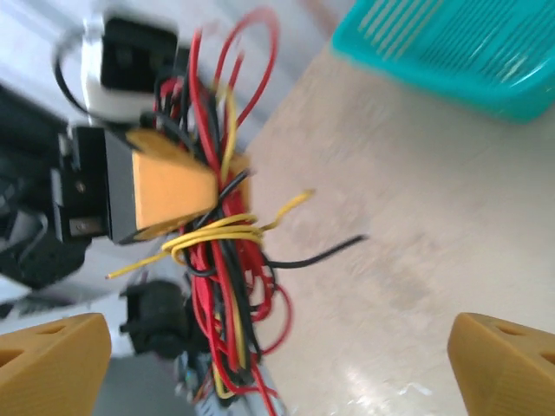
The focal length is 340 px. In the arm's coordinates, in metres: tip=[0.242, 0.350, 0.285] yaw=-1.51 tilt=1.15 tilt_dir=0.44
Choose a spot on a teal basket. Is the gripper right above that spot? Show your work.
Teal basket: pixel (482, 54)
Going straight down, the gripper lands at: (498, 383)
Offset right in the image ≈ 0.087 m (measured parallel to the ground, though from here the point appears left of the landing spot)
Offset up in the image ≈ 0.337 m
Image right, in the arm's axes = (cos(yaw), sin(yaw)) = (cos(-1.51), sin(-1.51)) = (0.061, -0.998)
Image up, in the arm's axes = (-sin(yaw), cos(yaw)) = (0.998, 0.061)
Move = offset right · image right + offset up · image up = 0.087 · (0.061, -0.998) + 0.337 · (0.998, 0.061) = (0.342, -0.066) m
Target = tip + move = (0.242, 0.350) + (0.342, -0.066) = (0.584, 0.284) m
Length of the move = √(0.342² + (-0.066)²) = 0.348 m
Lined up (within 0.02 m)? 0.348 ≥ 0.02, so no
